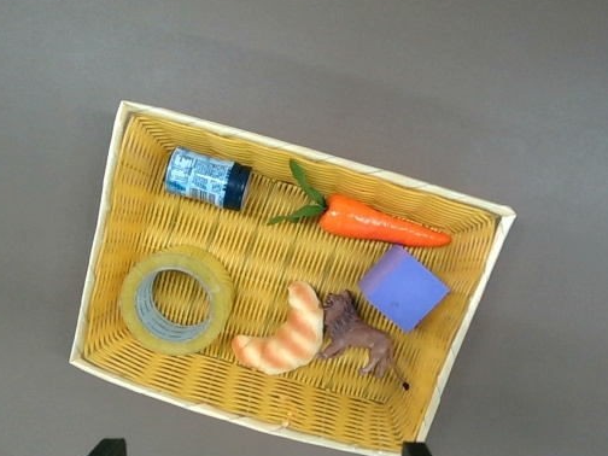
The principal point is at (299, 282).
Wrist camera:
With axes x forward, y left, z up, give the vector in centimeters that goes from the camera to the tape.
(49.8, 13.9, -5.9)
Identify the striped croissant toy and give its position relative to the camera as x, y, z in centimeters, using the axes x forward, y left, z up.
(51.0, 2.5, -7.7)
